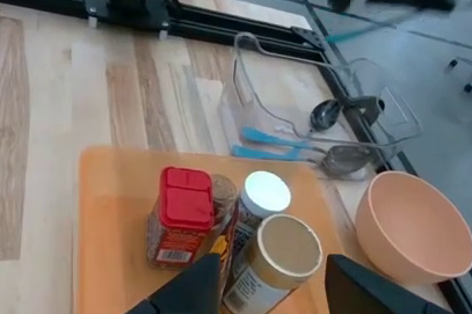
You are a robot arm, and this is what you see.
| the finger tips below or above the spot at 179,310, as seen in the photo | above |
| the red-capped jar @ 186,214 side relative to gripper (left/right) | left |
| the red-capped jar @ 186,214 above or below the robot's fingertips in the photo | above |
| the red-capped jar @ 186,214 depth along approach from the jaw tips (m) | 0.206 |
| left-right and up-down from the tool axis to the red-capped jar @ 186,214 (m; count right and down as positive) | (-0.056, 0.067) |
